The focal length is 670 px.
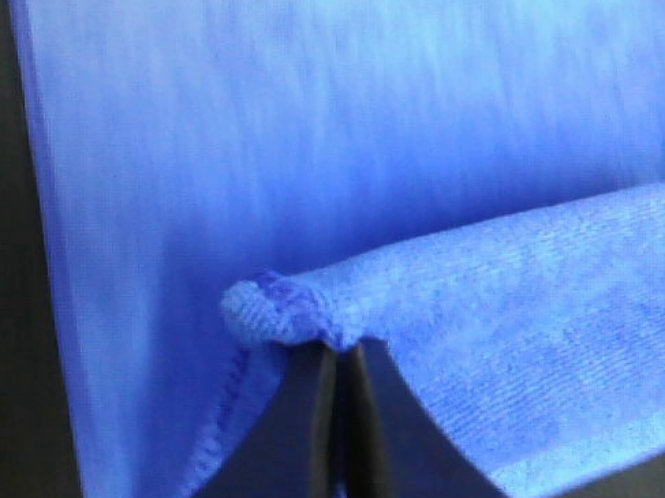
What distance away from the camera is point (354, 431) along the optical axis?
99 mm

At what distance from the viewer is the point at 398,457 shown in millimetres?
81

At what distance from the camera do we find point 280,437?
0.086 m

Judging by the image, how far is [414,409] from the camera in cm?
9.3

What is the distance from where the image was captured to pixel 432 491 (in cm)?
7.4
